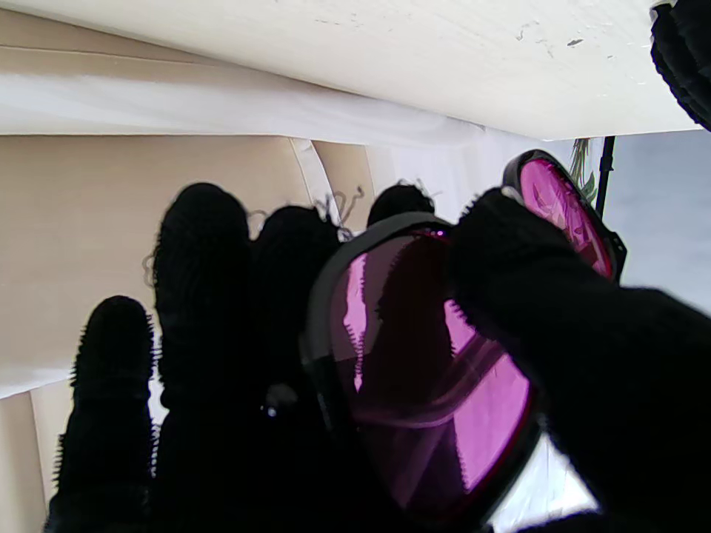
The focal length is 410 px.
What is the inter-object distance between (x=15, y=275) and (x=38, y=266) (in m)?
0.016

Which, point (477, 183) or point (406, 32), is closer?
point (406, 32)

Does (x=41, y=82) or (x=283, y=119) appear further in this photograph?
(x=283, y=119)

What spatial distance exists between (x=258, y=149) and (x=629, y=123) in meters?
0.620

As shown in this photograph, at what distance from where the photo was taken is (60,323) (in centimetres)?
32.6

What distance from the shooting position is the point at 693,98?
29.0 cm

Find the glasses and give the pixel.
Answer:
[430,385]

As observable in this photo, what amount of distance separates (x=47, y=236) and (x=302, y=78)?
0.310m

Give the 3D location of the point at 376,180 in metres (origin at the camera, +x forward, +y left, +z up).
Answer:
(0.573, -0.029, 0.122)

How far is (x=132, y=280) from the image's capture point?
0.365 metres

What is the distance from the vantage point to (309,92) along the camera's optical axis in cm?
48.7

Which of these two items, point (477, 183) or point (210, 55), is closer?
point (210, 55)

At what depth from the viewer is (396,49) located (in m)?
0.389

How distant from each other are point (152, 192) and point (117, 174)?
0.109ft

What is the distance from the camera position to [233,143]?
0.435 m

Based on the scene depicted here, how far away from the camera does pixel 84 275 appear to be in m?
0.339

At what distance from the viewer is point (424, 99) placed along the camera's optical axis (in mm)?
582

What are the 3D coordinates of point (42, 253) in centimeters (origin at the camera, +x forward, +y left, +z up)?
(31.8, 26.0, 1.1)
